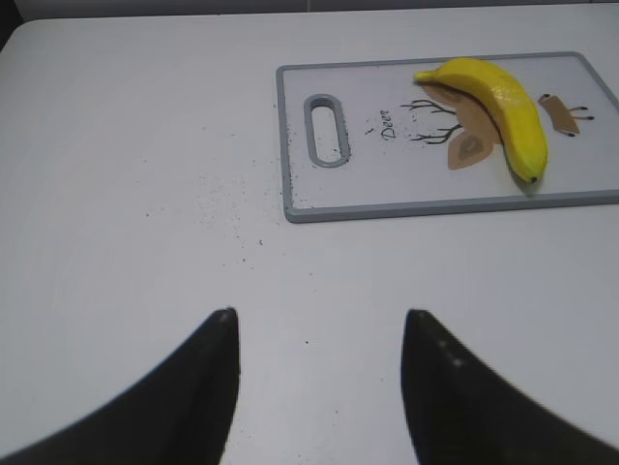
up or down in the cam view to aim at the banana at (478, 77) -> Go up to aim at the banana.
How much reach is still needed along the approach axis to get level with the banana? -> 40.3cm along the approach axis.
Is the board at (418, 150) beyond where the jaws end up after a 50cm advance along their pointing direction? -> nope
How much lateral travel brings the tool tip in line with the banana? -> Looks like 16.4cm right.
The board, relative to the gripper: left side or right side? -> For the board, it's right.
